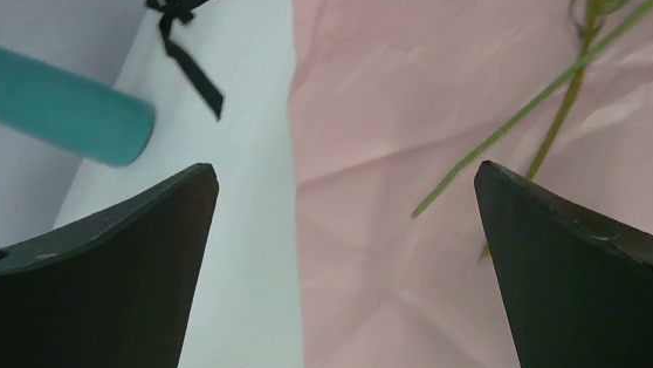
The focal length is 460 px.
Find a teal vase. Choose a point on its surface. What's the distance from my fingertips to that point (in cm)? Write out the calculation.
Where the fingertips would meet: at (344, 174), depth ≈ 14.9 cm
Teal vase: at (68, 110), depth ≈ 52.8 cm
Forward = object depth − fingertip depth = 52.8 − 14.9 = 37.9 cm
Right of the fingertips ≈ -32.4 cm
Down from the fingertips ≈ -3.1 cm
Straight-line distance = √(forward² + right² + down²) = √(37.9² + (-32.4)² + (-3.1)²) = 50.0 cm
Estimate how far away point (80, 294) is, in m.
0.075
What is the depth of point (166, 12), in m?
0.691
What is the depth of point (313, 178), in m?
0.426
